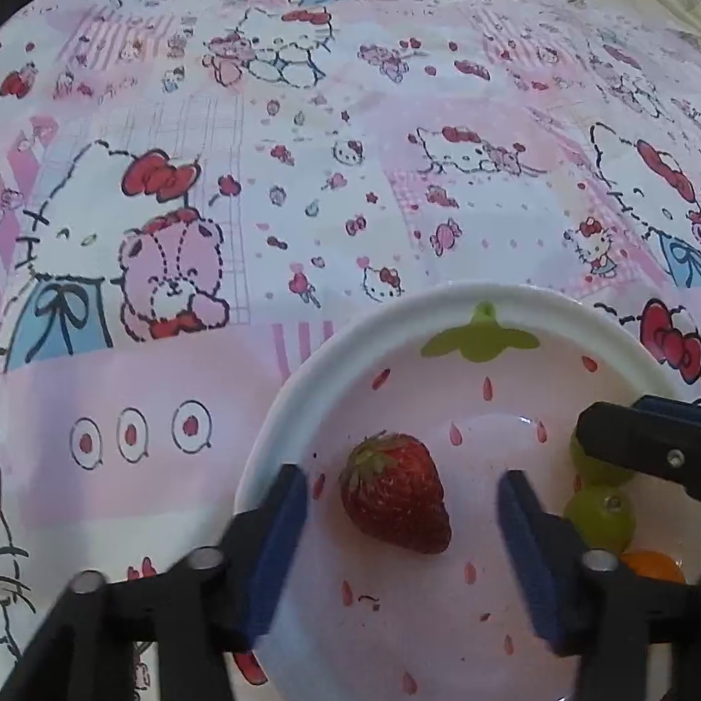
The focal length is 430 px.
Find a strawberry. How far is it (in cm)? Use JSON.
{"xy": [399, 493], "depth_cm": 12.3}
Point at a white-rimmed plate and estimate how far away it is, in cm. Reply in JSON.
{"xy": [288, 403], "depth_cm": 12.9}
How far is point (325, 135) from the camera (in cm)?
19.5
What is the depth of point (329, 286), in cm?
15.8
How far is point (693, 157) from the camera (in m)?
0.267
